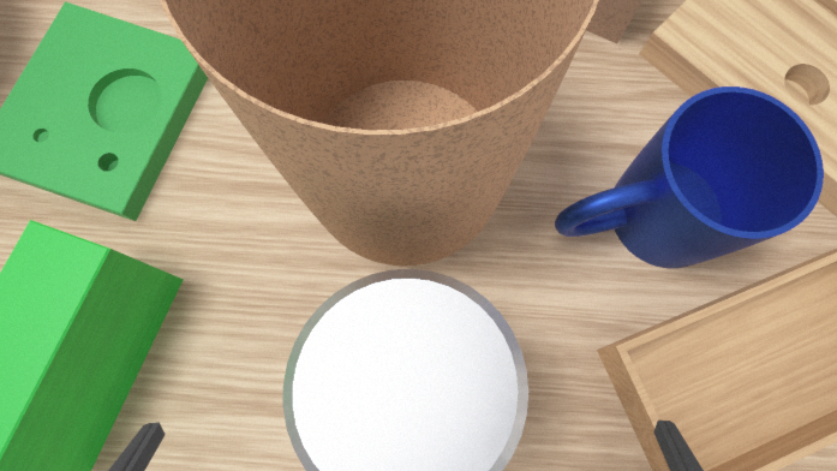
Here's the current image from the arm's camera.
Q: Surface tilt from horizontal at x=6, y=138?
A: 0°
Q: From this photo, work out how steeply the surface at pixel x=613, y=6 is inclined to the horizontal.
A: 90°
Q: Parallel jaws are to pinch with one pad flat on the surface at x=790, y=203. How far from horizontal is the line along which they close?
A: 1°
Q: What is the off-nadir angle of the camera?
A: 17°
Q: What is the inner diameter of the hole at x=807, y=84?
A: 1.0 in
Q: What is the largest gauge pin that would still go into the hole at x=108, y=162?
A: 0.4 in
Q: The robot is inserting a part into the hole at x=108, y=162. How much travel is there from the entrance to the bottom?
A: 0.3 in
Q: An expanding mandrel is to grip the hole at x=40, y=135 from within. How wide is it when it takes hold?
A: 0.3 in
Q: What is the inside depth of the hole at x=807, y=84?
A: 0.6 in
